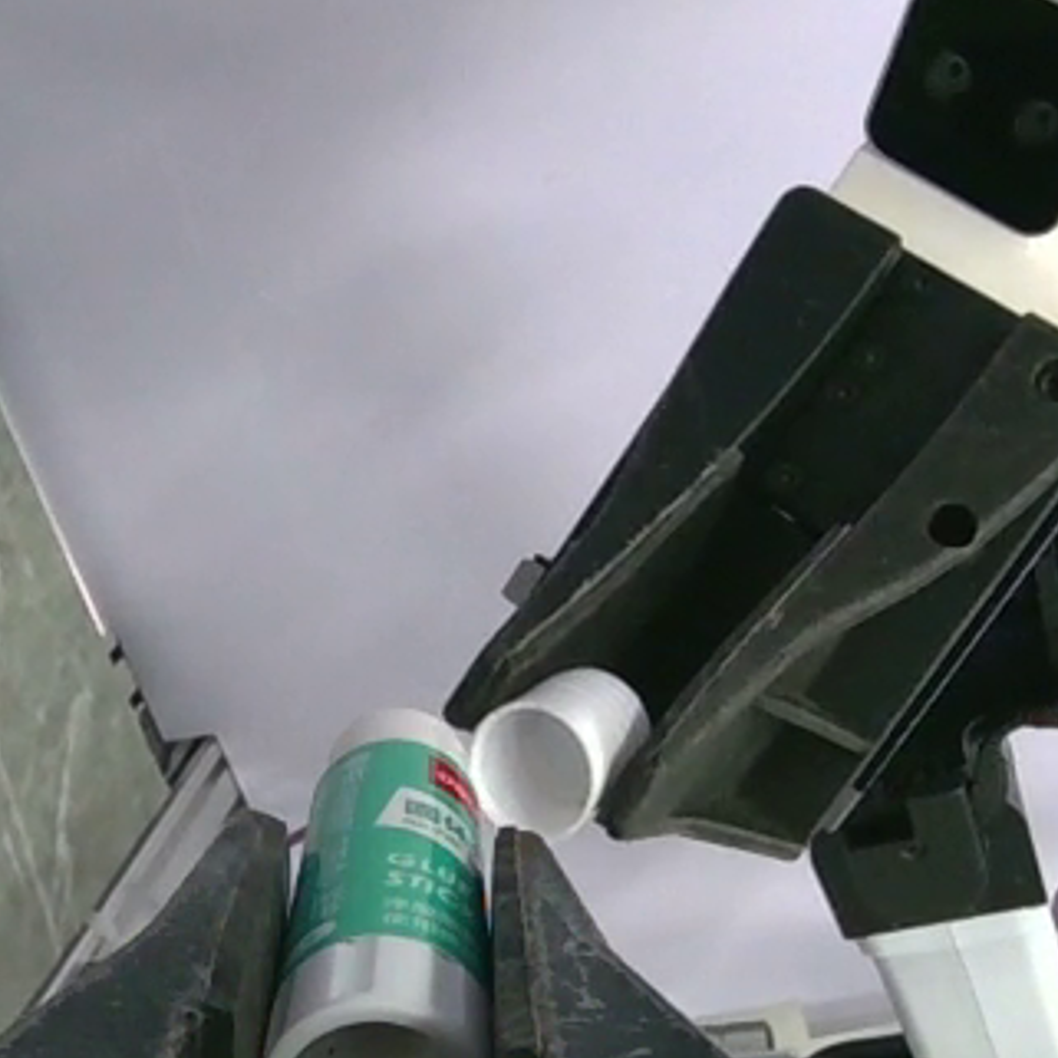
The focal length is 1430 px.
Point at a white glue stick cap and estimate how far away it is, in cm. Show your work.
Pixel: (552, 746)
Edges: (525, 692), (595, 807)
Apparent span = sqrt((595 - 525)^2 + (807 - 692)^2) = 135 px
True span ≈ 1.8 cm
Depth = focal length * true span / apparent span = 1430 * 1.8 / 135 = 19.1 cm
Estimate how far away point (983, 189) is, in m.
0.264
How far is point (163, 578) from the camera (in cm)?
82.0
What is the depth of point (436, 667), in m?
0.827
